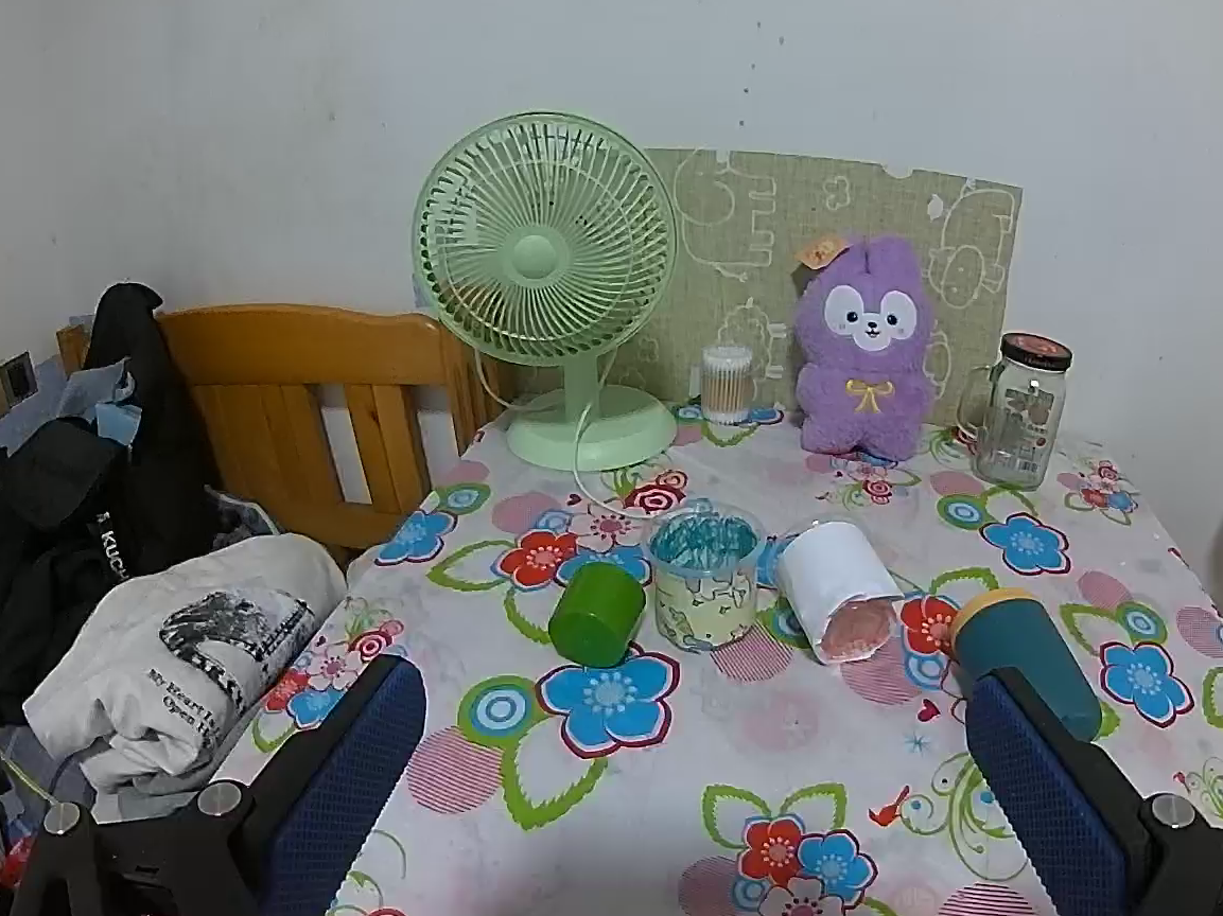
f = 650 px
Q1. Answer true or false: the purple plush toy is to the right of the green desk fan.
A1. true

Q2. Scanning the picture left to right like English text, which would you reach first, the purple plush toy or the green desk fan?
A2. the green desk fan

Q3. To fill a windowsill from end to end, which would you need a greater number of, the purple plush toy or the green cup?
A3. the green cup

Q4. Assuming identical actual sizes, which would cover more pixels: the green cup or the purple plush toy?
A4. the green cup

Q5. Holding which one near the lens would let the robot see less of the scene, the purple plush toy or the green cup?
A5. the purple plush toy

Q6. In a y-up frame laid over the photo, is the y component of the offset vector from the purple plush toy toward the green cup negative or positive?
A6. negative

